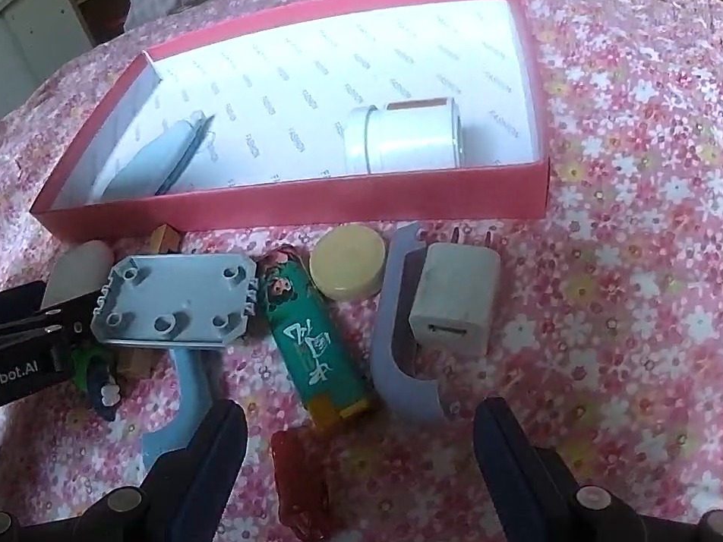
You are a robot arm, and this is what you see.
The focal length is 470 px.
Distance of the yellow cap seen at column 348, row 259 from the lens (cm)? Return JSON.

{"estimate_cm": 17.8}

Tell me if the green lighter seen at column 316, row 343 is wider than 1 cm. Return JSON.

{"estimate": true}

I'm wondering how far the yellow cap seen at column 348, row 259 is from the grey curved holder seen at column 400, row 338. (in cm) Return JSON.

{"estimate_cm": 4.2}

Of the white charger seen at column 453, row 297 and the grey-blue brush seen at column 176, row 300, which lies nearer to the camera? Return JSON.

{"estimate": "white charger"}

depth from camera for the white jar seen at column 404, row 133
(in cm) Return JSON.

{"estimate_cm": 16.4}

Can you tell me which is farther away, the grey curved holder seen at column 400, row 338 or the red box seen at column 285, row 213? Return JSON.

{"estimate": "red box"}

